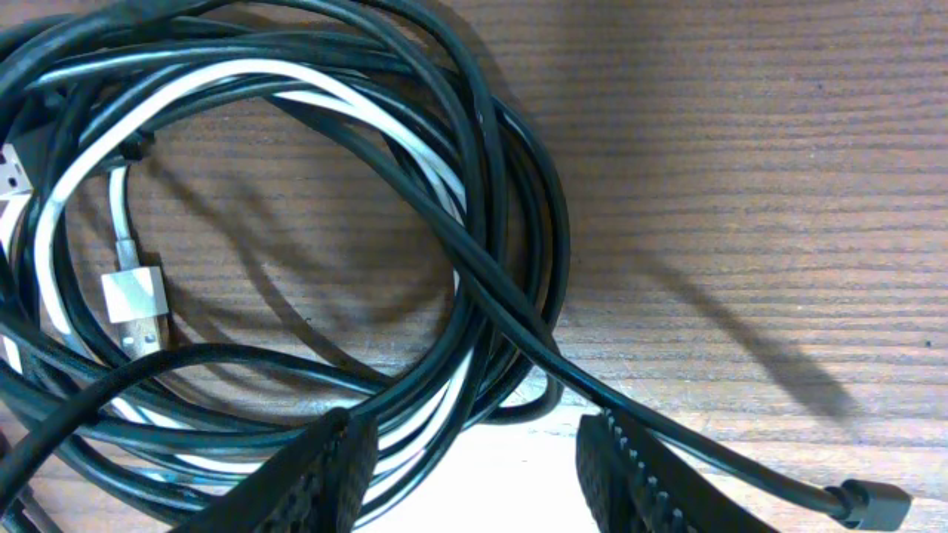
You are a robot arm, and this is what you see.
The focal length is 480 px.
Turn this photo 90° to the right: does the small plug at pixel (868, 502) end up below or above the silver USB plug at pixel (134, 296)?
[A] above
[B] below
[B] below
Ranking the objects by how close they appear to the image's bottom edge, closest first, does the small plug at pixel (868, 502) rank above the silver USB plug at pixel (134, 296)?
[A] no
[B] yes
[B] yes
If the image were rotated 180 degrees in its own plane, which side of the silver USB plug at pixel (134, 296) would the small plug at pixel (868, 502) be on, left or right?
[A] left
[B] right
[A] left
